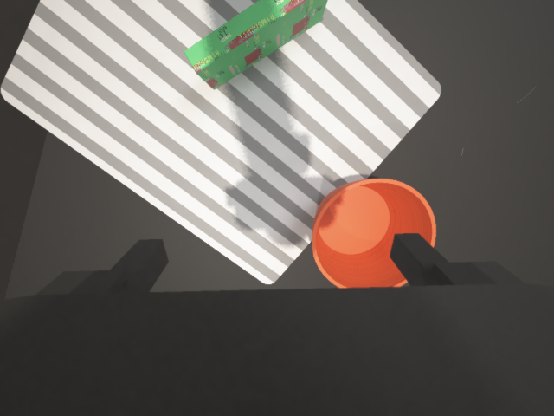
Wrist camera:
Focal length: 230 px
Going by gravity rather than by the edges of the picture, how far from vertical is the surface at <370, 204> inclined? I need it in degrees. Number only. 90
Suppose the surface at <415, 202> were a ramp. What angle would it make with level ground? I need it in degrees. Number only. 82
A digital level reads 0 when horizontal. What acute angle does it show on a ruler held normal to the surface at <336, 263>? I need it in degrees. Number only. 13
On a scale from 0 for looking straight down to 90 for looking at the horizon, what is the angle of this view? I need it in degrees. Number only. 14
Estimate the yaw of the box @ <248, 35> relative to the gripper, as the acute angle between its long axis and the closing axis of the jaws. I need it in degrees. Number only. 28
